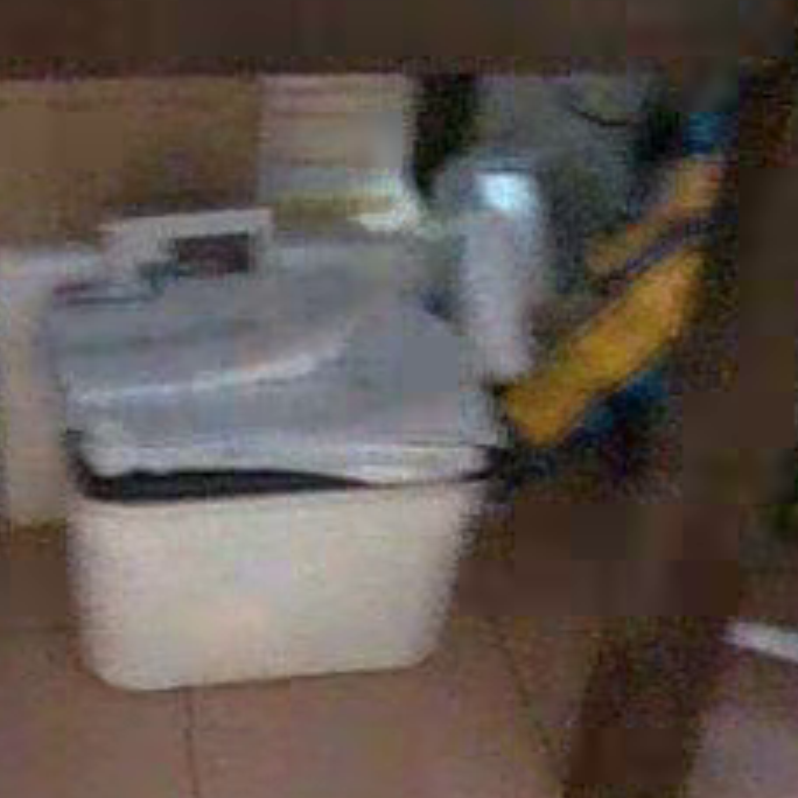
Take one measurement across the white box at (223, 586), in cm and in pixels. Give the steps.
True size ≈ 28.5 cm
Opposite edges: (75, 591), (453, 580)
Apparent size = √((453 − 75)² + (591 − 580)²) = 378 px
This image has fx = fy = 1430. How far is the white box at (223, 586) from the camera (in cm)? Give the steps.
Distance from the camera = focal length × true size / apparent size = 1430 × 28.5 / 378 = 107.8 cm
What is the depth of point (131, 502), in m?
0.978
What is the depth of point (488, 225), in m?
1.158
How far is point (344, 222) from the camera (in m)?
1.186
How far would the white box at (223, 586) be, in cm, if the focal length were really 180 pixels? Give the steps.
Distance from the camera = focal length × true size / apparent size = 180 × 28.5 / 378 = 13.6 cm
